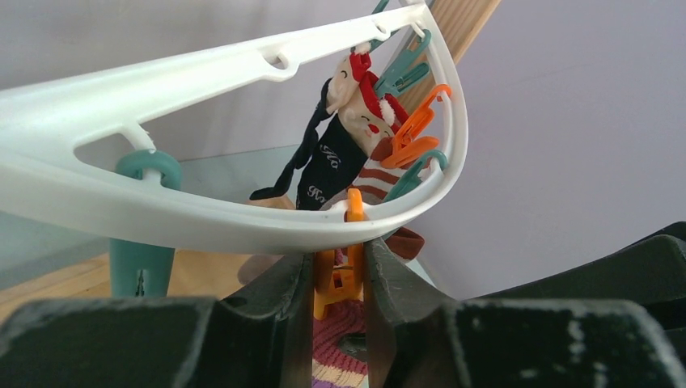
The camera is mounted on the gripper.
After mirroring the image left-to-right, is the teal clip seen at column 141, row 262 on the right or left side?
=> right
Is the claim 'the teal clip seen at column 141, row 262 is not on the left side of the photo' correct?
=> no
